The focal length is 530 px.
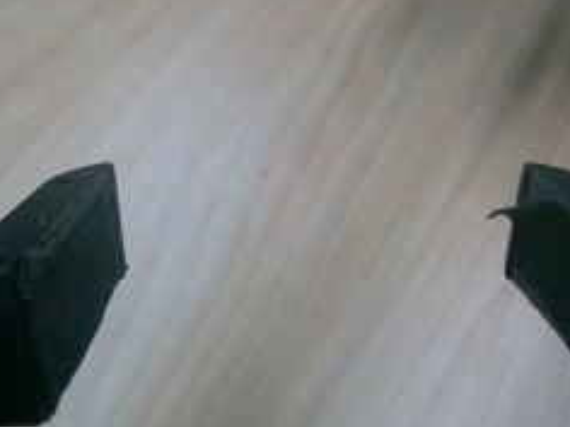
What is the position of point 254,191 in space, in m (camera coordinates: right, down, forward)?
(-0.013, -0.010, 0.232)

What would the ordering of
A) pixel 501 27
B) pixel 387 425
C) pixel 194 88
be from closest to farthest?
1. pixel 387 425
2. pixel 194 88
3. pixel 501 27

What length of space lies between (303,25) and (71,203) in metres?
0.22

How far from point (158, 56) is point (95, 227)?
19.5 cm

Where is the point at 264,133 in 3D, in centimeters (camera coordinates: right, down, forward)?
(-1.0, -3.7, 24.5)

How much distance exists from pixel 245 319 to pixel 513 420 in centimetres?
10.7

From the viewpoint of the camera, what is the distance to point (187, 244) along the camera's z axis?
21.9 centimetres

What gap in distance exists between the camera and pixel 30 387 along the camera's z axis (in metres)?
0.07

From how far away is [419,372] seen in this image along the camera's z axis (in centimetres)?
20.2

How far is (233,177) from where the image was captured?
0.23 metres

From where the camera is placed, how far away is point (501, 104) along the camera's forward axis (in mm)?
261

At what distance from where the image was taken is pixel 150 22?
272 millimetres

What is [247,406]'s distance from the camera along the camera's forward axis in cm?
19.3

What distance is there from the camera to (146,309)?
0.675 feet

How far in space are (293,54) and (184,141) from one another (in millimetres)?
75

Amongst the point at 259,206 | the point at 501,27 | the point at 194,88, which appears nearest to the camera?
the point at 259,206

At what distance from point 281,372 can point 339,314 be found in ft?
0.11

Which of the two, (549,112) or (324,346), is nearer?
(324,346)

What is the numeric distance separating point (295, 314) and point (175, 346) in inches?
1.89

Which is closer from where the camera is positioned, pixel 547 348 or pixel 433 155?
pixel 547 348

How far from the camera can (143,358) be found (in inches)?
7.79

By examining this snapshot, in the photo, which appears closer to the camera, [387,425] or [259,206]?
[387,425]

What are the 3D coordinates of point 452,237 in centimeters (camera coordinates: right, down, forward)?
(7.2, 1.0, 22.8)
